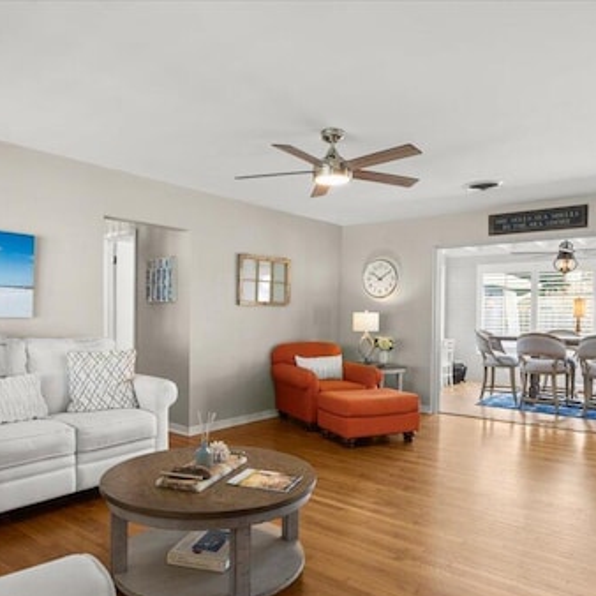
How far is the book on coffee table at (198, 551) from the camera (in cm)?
230.4
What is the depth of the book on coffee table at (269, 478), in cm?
230.7
